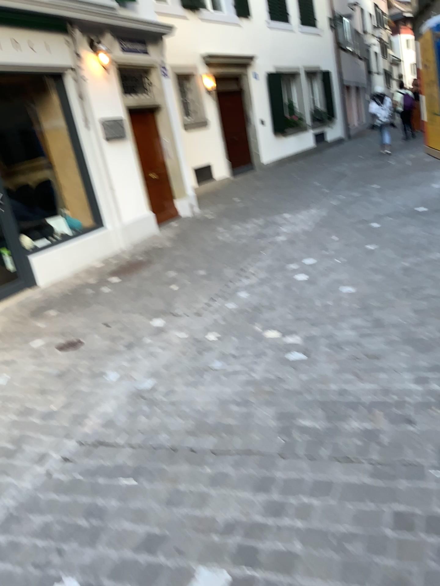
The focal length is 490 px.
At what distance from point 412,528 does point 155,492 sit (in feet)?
3.20

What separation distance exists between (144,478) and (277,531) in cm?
69

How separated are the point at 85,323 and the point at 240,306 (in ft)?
4.73

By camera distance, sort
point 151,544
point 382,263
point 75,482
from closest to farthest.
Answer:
point 151,544 < point 75,482 < point 382,263

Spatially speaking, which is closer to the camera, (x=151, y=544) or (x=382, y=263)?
(x=151, y=544)

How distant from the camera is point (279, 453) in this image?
2029 mm

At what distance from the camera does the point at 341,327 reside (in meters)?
3.09

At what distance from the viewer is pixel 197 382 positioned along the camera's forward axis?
9.32 feet

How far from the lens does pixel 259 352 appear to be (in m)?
3.03

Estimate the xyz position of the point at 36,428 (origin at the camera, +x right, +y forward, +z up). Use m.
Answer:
(-1.02, 2.74, -0.79)

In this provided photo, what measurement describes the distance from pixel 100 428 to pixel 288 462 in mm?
1104

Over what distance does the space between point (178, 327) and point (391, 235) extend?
7.77ft

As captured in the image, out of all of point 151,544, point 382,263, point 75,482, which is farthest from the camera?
point 382,263

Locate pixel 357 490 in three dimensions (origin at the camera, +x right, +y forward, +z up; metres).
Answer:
(0.49, 1.72, -0.71)

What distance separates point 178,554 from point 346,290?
8.19 ft

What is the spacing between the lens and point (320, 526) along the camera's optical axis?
160 cm

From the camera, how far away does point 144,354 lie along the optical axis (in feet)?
11.2

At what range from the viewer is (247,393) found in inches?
101

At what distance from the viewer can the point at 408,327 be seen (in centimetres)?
286

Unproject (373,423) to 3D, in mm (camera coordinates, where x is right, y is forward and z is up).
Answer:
(651, 2064, -577)

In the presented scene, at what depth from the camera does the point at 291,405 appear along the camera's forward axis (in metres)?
2.36

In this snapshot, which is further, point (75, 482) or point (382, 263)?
point (382, 263)
